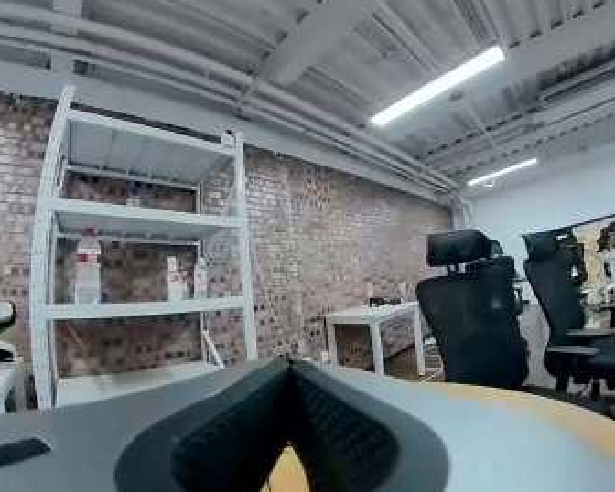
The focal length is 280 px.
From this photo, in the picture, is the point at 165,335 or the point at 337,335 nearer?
the point at 165,335

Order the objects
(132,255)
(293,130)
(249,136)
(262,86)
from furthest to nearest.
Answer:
1. (293,130)
2. (249,136)
3. (262,86)
4. (132,255)

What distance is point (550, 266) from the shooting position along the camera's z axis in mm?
1261

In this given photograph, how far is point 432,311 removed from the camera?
1.105 m

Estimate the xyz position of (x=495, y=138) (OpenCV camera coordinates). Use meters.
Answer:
(2.601, -1.446, 3.233)

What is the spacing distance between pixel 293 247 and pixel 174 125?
1.358m

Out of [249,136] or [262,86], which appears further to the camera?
[249,136]

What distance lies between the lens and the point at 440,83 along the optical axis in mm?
1657

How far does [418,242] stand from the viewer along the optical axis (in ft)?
12.441

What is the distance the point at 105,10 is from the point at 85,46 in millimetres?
405

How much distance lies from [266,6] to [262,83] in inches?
21.12

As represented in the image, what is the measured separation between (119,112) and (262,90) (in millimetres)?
1033

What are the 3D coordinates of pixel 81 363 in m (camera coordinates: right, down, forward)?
(-1.228, 0.667, 1.218)

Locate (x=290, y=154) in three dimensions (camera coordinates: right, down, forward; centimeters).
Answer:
(-16.3, -85.8, 250.3)

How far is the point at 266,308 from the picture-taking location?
208.4 centimetres

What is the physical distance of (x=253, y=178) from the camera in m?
2.190

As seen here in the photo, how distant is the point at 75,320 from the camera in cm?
123.9

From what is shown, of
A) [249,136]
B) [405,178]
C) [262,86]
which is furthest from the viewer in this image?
[405,178]

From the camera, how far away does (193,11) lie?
1.384 m

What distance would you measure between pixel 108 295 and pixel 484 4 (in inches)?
127.13

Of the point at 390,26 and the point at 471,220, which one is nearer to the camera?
the point at 390,26

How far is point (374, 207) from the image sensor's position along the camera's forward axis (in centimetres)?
325.0

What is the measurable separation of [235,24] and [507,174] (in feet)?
13.851
